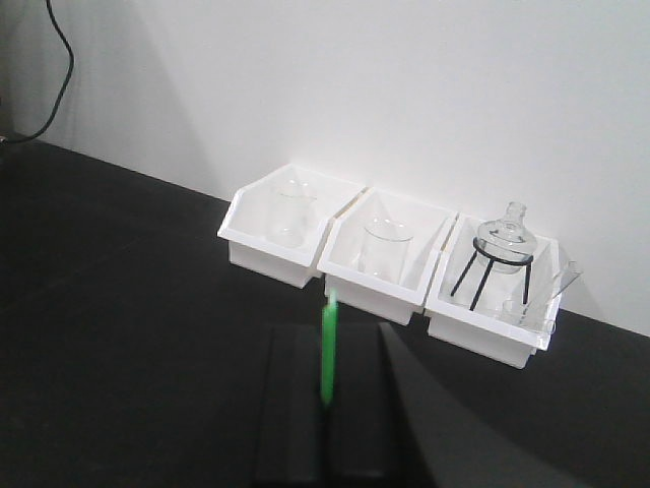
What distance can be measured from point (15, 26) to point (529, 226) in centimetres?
107.1

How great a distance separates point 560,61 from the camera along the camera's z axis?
2.344 ft

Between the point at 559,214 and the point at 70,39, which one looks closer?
the point at 559,214

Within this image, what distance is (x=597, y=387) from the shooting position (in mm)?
652

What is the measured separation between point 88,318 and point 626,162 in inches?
29.75

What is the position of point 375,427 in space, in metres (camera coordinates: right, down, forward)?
(0.009, 0.034, 0.086)

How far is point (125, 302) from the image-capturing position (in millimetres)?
652

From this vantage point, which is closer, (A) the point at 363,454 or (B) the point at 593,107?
(A) the point at 363,454

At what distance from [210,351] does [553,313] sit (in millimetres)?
420

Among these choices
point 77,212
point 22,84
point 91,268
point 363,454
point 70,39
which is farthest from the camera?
point 22,84

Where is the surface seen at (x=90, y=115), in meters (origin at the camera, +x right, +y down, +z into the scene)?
(-0.481, -0.232, 1.051)

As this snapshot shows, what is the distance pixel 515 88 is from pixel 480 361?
0.398m

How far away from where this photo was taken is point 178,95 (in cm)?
96.1

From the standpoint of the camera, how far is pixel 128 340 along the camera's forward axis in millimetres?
590

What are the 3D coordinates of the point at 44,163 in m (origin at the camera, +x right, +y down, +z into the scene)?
(-0.558, -0.128, 1.016)

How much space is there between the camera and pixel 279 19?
0.841 metres

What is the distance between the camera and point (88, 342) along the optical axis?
1.889ft

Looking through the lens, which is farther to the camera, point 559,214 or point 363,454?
point 559,214

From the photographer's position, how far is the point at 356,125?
0.853 meters

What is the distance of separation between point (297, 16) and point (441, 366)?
0.589 m

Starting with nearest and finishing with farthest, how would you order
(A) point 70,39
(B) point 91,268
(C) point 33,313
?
(C) point 33,313, (B) point 91,268, (A) point 70,39

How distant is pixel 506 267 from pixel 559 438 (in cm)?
21.0

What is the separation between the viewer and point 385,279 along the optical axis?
760mm
